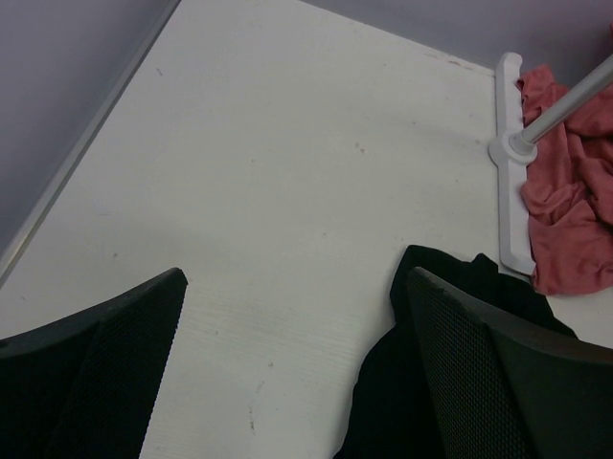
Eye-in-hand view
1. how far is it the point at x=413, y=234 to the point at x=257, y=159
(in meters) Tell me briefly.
The 3D distance between the point at x=413, y=234 and the point at x=257, y=159 comes to 0.211m.
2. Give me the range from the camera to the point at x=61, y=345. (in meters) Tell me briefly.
The camera is separated from the point at x=61, y=345 by 0.075m.
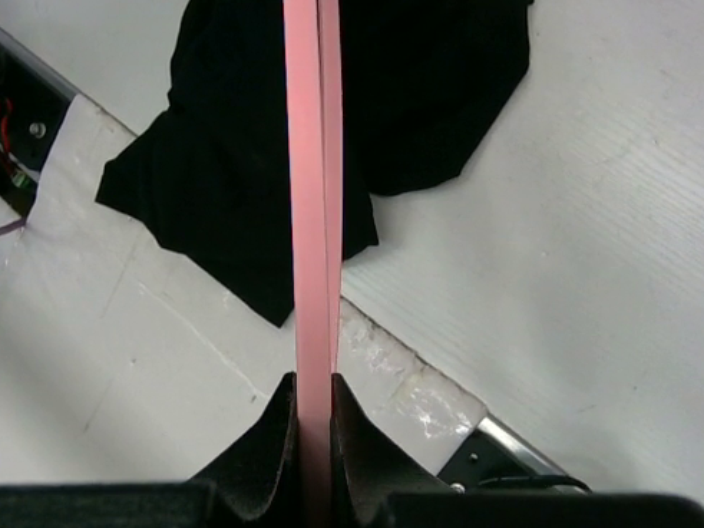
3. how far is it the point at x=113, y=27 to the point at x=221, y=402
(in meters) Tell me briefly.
The 3D distance between the point at x=113, y=27 and the point at x=221, y=402 comes to 0.318m.
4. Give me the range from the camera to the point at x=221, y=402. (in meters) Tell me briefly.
The camera is separated from the point at x=221, y=402 by 0.411m.
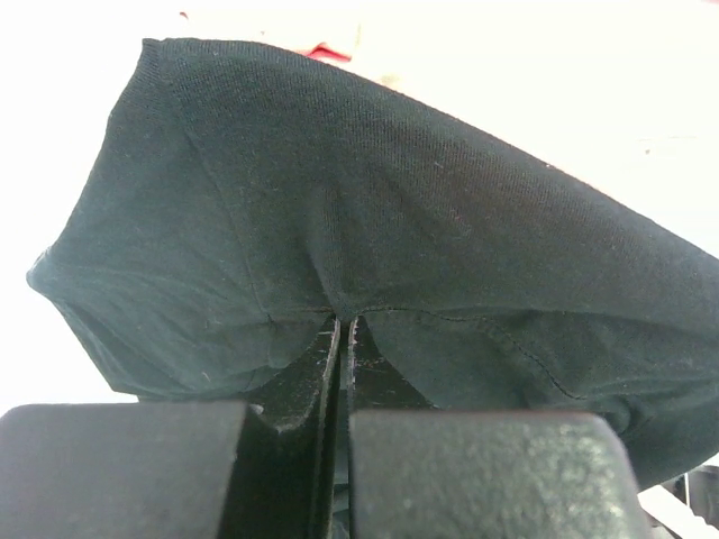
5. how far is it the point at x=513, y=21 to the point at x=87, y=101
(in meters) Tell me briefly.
The 3D distance between the point at x=513, y=21 and the point at x=87, y=101 comes to 0.418m.
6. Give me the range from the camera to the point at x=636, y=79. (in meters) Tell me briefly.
The camera is separated from the point at x=636, y=79 by 0.387m.
